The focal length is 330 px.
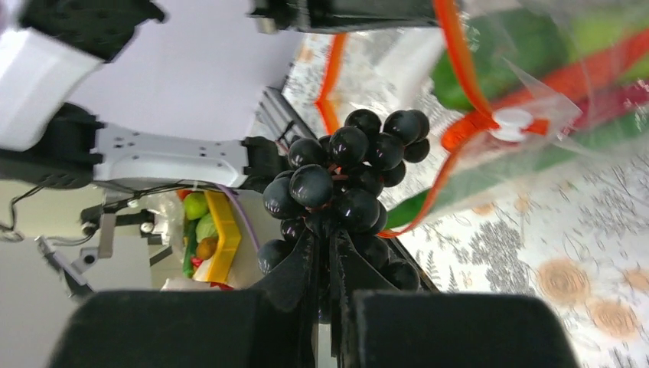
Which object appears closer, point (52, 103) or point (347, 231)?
point (347, 231)

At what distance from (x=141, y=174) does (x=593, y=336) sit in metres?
0.527

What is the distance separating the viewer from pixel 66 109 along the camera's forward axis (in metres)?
0.390

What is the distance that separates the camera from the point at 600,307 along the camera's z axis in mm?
275

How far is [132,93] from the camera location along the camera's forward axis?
68.6 cm

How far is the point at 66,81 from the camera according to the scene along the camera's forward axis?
10.64 inches

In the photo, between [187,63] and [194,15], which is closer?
[194,15]

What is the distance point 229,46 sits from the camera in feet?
2.347

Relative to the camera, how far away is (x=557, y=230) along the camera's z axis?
0.304m

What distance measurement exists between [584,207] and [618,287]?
0.069m

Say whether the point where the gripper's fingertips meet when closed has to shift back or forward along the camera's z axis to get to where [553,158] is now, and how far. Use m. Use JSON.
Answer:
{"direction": "forward", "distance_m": 0.146}

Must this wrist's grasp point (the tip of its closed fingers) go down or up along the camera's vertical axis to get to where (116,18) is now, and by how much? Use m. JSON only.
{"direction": "up", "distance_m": 0.132}

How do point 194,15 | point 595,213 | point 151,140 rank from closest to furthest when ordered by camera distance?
point 595,213
point 151,140
point 194,15

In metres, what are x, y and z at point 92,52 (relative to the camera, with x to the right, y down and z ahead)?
(-0.176, -0.101, 0.244)

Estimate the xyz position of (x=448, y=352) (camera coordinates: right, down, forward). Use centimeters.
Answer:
(1.1, 1.5, 3.0)

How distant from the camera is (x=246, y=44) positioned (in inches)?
28.72

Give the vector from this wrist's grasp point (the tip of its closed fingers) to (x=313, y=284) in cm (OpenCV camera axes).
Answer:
(-0.3, 0.5, -7.0)

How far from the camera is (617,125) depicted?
26.8cm

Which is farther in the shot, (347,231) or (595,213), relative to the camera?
(595,213)

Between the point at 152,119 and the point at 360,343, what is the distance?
0.829 metres

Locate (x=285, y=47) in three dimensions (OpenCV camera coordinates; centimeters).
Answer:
(-9.9, -32.8, 77.0)

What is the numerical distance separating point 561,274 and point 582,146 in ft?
0.378

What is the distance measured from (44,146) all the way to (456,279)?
1.604 feet

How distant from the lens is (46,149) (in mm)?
365

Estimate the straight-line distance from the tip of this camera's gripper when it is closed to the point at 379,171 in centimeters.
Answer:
4.0

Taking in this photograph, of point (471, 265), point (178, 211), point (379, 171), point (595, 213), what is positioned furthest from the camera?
point (178, 211)

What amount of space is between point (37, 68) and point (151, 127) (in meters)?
0.532
